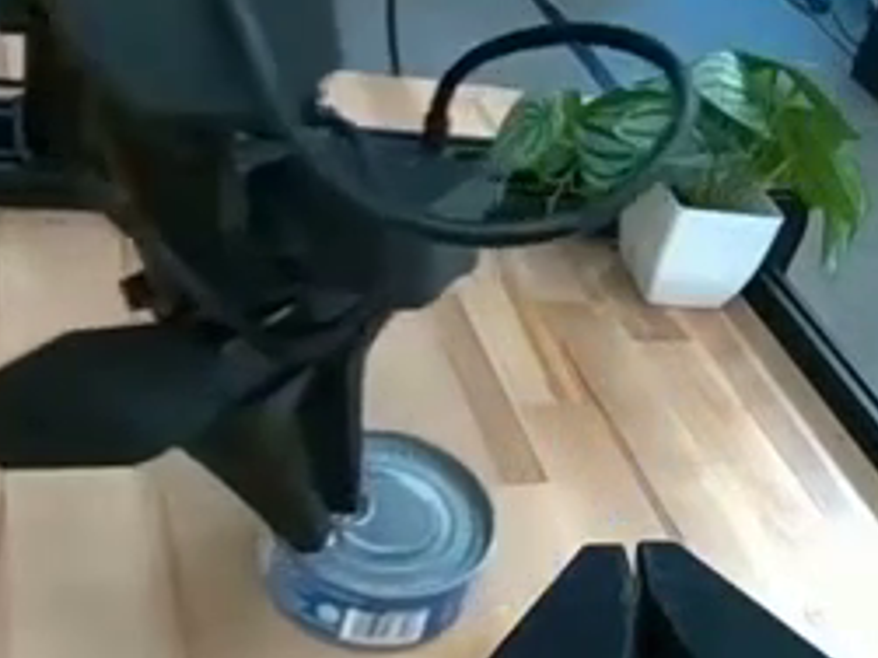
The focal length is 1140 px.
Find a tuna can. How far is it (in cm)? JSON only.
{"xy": [369, 593], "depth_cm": 39.3}
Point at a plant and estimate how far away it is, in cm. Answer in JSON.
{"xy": [774, 138], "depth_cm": 58.3}
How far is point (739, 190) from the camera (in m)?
0.61
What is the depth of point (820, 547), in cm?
52.4
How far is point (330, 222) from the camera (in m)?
0.32
